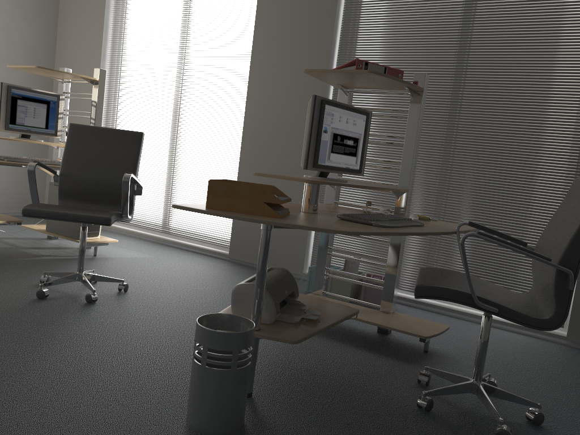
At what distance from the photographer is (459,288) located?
1.98m

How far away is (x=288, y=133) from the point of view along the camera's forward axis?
4.33m

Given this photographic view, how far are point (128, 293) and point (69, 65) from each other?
367 centimetres

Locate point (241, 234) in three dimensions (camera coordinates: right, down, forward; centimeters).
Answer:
(-44, 16, 461)

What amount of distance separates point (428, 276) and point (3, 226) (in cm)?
447

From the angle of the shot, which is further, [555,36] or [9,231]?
[9,231]

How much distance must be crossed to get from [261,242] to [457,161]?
227cm

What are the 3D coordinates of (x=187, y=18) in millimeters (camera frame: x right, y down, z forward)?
(-1021, -1977, 4987)

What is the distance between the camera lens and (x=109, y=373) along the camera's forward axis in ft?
6.83

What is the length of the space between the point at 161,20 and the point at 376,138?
281 centimetres

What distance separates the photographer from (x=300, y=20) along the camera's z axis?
4249mm

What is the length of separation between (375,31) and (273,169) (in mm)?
1407

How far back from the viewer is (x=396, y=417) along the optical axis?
201cm

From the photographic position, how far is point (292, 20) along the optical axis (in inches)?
169

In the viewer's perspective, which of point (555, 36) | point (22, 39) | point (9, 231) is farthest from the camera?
point (22, 39)

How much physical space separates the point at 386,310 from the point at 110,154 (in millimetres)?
2036

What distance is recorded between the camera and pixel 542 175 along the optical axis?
343 centimetres

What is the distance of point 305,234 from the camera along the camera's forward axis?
4.28 metres

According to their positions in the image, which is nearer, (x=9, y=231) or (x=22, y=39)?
(x=9, y=231)

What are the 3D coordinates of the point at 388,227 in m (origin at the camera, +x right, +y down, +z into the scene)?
(0.42, 0.04, 2.14)

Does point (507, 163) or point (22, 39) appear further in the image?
point (22, 39)

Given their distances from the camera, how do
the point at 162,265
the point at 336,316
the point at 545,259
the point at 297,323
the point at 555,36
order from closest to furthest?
1. the point at 545,259
2. the point at 297,323
3. the point at 336,316
4. the point at 555,36
5. the point at 162,265

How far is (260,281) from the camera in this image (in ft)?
6.45
